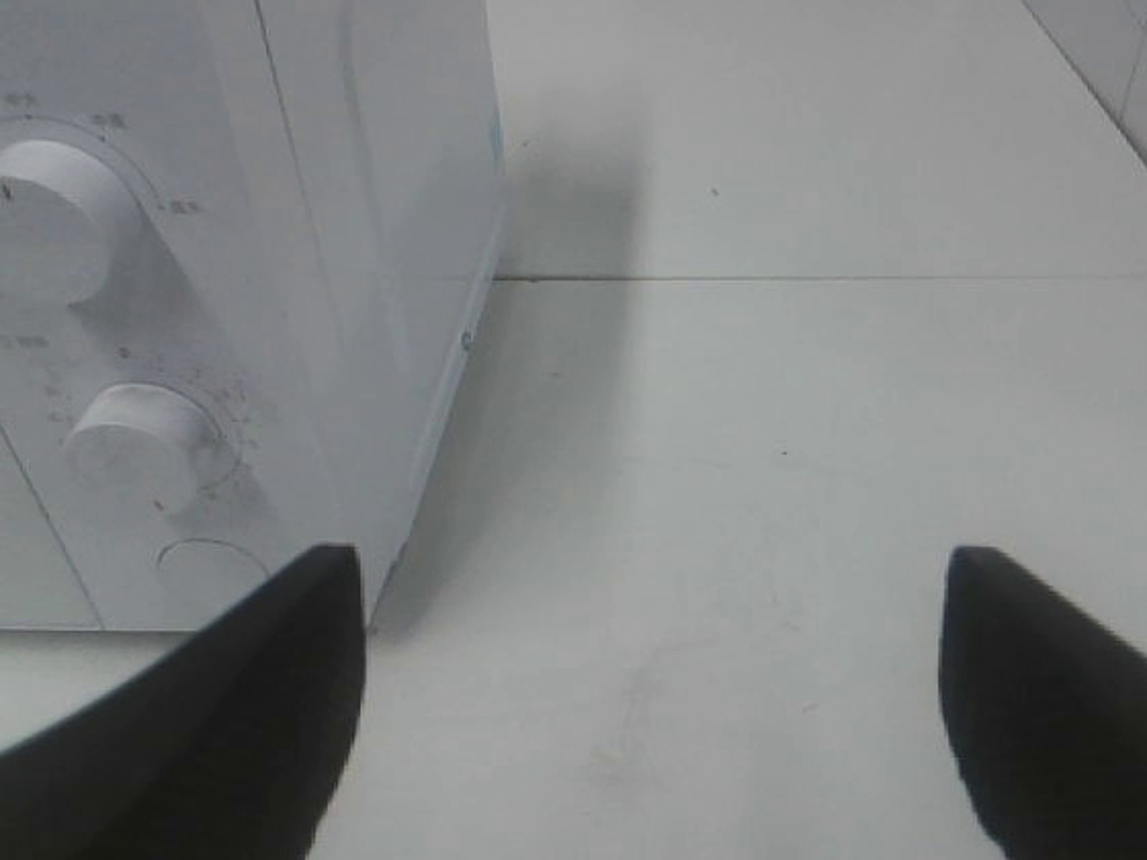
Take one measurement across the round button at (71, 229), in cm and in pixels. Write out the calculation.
True span ~ 3.8 cm
Edge pixels: (71, 146), (71, 304)
Apparent span = 304 - 146 = 158 px
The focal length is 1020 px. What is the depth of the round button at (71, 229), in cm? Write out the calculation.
Distance = focal length * true span / apparent span = 1020 * 3.8 / 158 = 24.5 cm
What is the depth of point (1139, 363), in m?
0.50
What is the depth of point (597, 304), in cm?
54.6
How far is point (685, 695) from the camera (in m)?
0.35
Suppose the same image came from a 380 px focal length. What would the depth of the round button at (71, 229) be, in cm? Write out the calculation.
Distance = focal length * true span / apparent span = 380 * 3.8 / 158 = 9.1 cm
